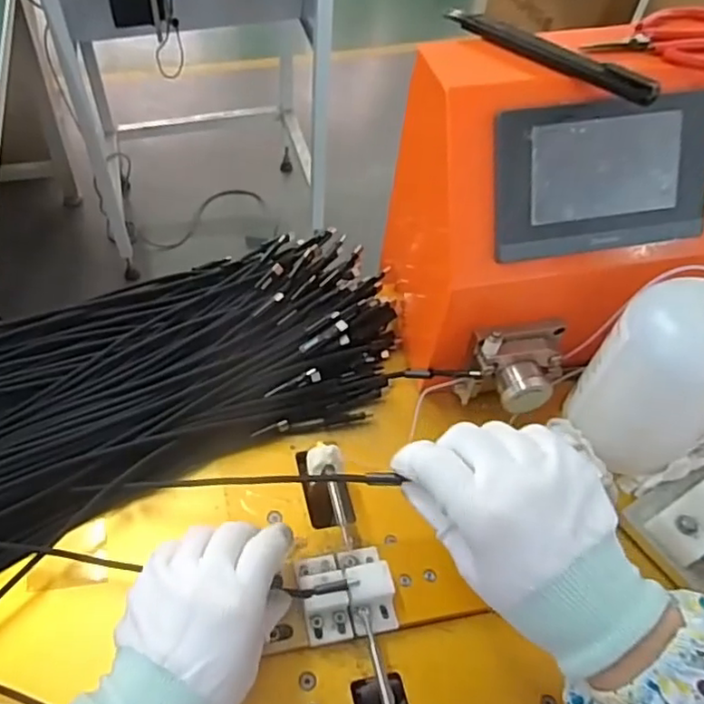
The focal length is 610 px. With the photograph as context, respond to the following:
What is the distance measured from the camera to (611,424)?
41.4cm

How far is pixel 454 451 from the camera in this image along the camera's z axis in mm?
301

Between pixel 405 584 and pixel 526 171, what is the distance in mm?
257

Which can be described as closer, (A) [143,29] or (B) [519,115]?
(B) [519,115]

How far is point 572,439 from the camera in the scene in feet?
1.39

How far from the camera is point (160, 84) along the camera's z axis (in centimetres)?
210.0

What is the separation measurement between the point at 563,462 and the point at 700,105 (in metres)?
0.25

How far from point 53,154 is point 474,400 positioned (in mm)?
1584

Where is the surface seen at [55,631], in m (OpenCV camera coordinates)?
(-0.179, 0.169, 0.338)

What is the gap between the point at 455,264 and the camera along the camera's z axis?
0.39 meters

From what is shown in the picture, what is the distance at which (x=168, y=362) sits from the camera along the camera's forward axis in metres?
0.43

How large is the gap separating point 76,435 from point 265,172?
1.59 meters

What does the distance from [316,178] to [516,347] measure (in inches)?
45.71

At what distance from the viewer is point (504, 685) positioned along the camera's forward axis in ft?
1.15

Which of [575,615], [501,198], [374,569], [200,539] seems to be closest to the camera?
[575,615]

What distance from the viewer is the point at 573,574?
0.27 metres

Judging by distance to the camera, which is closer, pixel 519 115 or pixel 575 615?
pixel 575 615

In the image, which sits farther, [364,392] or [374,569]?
[364,392]

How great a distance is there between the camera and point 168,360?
0.43 meters

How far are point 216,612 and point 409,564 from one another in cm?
14.1

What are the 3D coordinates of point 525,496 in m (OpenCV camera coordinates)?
(0.074, 0.065, 0.273)

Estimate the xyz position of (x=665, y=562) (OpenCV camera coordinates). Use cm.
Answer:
(19.4, 13.5, 39.8)

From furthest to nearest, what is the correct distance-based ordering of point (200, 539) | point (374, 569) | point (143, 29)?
1. point (143, 29)
2. point (374, 569)
3. point (200, 539)
